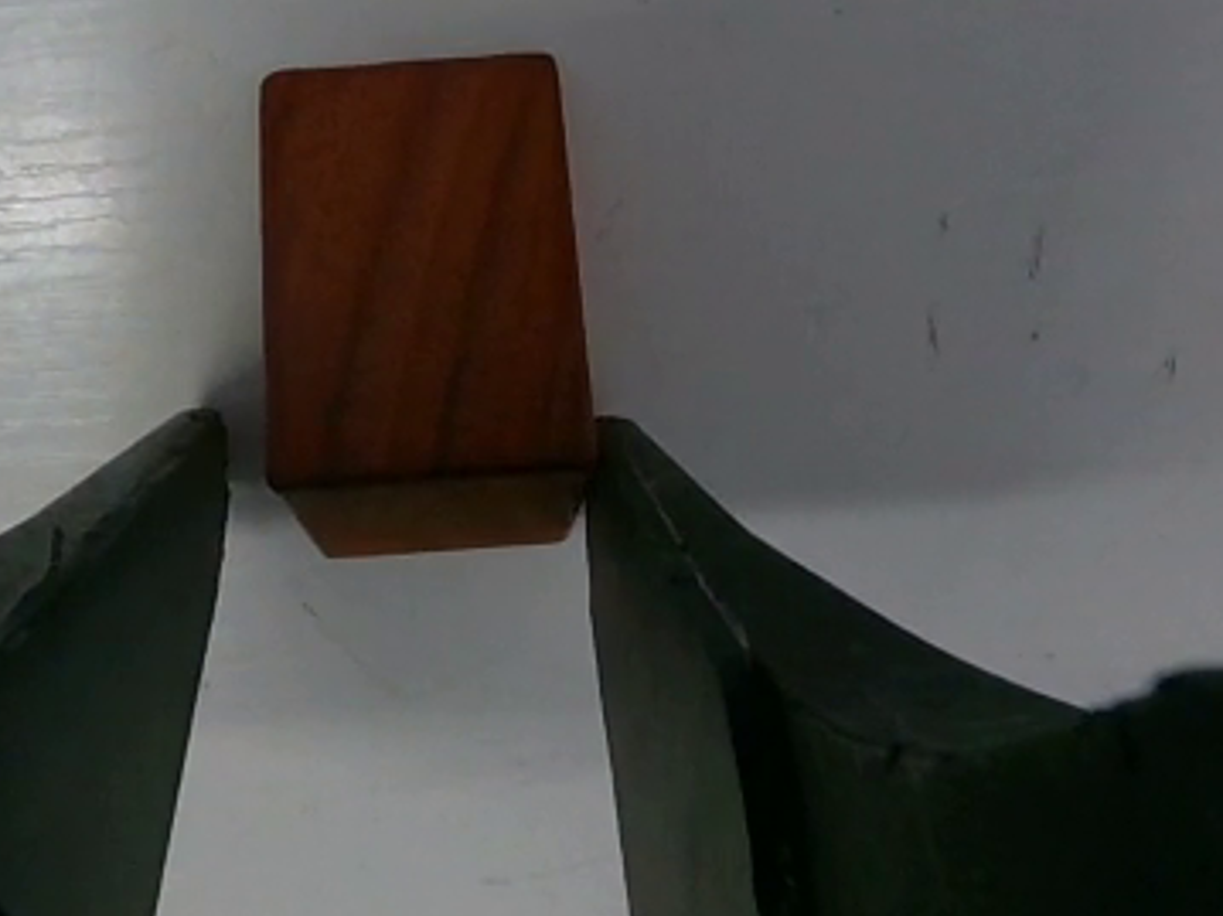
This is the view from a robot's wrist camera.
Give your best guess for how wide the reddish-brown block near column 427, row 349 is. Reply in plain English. The span of the reddish-brown block near column 427, row 349 from edge to edge is 3.0 cm.
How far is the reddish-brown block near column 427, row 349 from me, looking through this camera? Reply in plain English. The photo places the reddish-brown block near column 427, row 349 at a depth of 12.9 cm.
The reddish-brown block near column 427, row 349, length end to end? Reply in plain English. At its longest, the reddish-brown block near column 427, row 349 measures roughly 5.2 cm.
